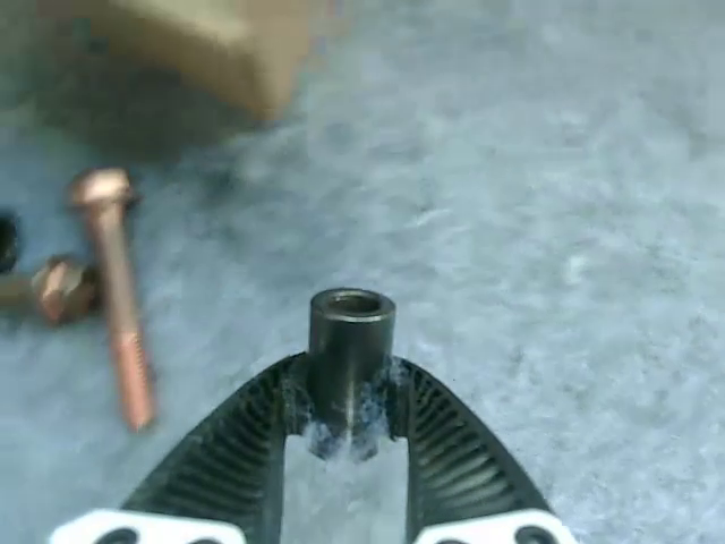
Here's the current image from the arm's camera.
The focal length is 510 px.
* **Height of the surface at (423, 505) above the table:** 85 millimeters
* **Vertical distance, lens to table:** 166 millimeters
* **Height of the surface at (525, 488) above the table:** 84 millimeters
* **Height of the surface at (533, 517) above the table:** 91 millimeters
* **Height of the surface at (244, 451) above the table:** 72 millimeters
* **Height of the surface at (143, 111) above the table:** 0 millimeters
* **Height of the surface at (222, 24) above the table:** 55 millimeters
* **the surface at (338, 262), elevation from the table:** 0 millimeters
